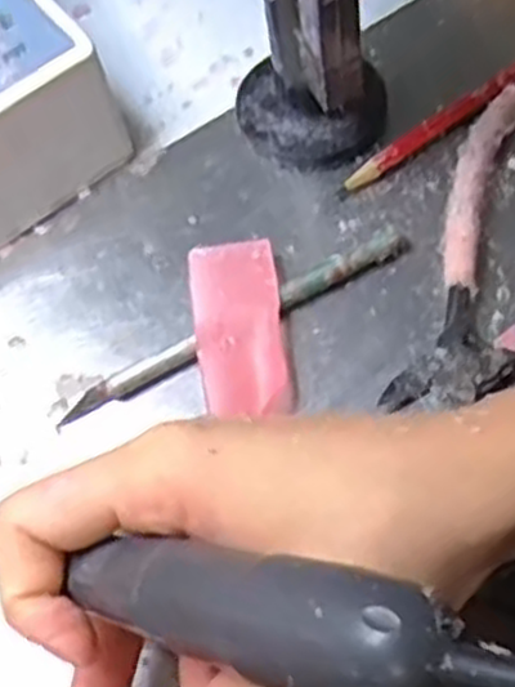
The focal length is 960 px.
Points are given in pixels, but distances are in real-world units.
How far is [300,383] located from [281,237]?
6.3 cm

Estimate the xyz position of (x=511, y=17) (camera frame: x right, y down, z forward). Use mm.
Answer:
(111, -142, 416)

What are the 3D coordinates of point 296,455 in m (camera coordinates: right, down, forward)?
(0.009, 0.026, 0.224)

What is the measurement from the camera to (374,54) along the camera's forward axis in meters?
0.409

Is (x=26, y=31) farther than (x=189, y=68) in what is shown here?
No

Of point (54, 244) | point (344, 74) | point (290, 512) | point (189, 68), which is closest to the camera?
point (290, 512)

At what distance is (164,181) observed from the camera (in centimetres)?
38.8

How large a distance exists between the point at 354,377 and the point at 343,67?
10.7cm

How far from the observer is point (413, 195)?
37.1 cm

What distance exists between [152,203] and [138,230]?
0.045 ft

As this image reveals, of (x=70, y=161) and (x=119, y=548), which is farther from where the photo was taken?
(x=70, y=161)

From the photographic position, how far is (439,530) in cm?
21.3

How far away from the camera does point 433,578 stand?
0.693 feet

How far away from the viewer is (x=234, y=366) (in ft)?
1.084

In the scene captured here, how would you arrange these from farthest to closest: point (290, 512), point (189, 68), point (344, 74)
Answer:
point (189, 68), point (344, 74), point (290, 512)

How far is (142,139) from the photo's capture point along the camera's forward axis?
1.313ft

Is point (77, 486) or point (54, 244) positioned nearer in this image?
point (77, 486)

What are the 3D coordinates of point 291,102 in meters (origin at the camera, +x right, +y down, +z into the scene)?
(0.014, -0.095, 0.382)

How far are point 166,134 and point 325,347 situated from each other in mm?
120

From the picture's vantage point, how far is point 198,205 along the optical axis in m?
0.379

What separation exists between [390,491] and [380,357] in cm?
12.4

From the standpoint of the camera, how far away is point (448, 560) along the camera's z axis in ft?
0.697

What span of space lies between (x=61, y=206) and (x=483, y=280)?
0.166 m
